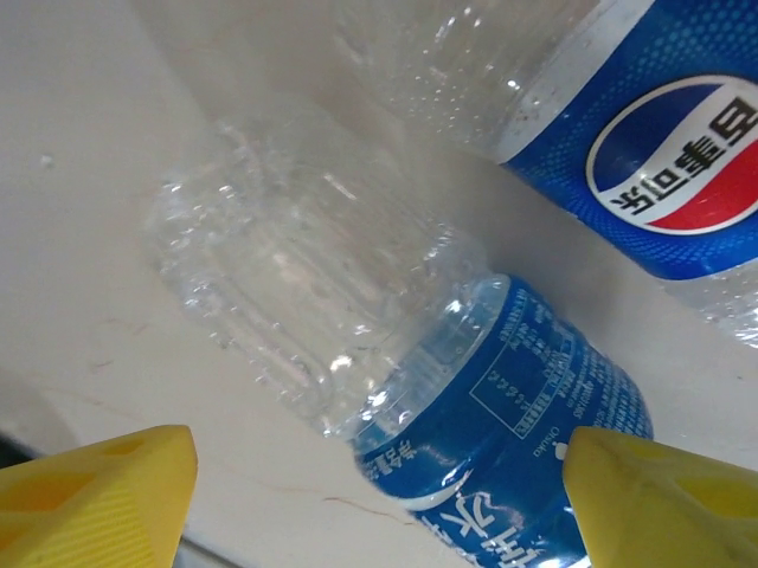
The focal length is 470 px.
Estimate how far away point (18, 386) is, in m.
0.233
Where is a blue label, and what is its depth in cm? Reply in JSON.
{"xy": [475, 466], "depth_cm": 9.5}
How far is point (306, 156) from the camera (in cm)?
14.7
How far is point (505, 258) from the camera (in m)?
0.140
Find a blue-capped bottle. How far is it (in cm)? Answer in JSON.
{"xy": [422, 357], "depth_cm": 9.9}
